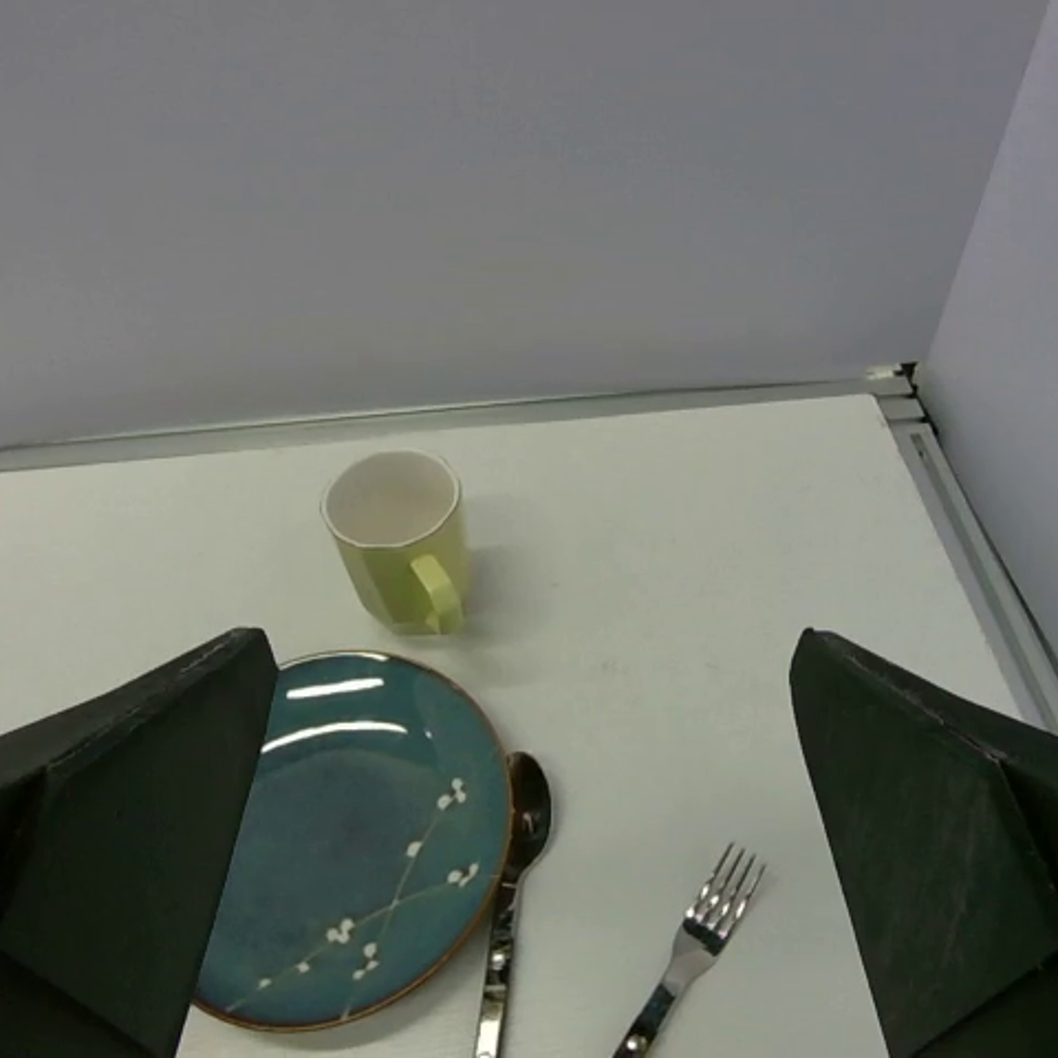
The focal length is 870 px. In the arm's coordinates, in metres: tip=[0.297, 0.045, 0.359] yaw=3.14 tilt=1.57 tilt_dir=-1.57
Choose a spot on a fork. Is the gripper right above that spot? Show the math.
Fork: at (713, 920)
Going straight down, the gripper lands at: (588, 1048)
Error right in the picture ≈ 0.067 m
Error up in the picture ≈ 0.058 m
Picture right, in the arm's axes = (cos(yaw), sin(yaw)) = (cos(3.14), sin(3.14)) = (-1.000, 0.002)
Picture up, in the arm's axes = (-sin(yaw), cos(yaw)) = (-0.002, -1.000)
Move = error right × picture right + error up × picture up = 0.067 × (-1.000, 0.002) + 0.058 × (-0.002, -1.000) = (-0.067, -0.058) m
New position = tip + move = (0.297, 0.045) + (-0.067, -0.058) = (0.230, -0.013) m
Length of the move = √((-0.067)² + (-0.058)²) = 0.089 m
Lined up (within 0.02 m)? 0.089 ≥ 0.02, so no
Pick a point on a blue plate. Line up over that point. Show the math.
Blue plate: at (373, 832)
Going straight down, the gripper lands at: (588, 1048)
Error right in the picture ≈ -0.118 m
Error up in the picture ≈ 0.107 m
Picture right, in the arm's axes = (cos(yaw), sin(yaw)) = (cos(3.14), sin(3.14)) = (-1.000, 0.002)
Picture up, in the arm's axes = (-sin(yaw), cos(yaw)) = (-0.002, -1.000)
Move = error right × picture right + error up × picture up = -0.118 × (-1.000, 0.002) + 0.107 × (-0.002, -1.000) = (0.118, -0.107) m
New position = tip + move = (0.297, 0.045) + (0.118, -0.107) = (0.415, -0.062) m
Length of the move = √(0.118² + (-0.107)²) = 0.159 m
Lined up before moving (within 0.02 m)? 0.159 ≥ 0.02, so no
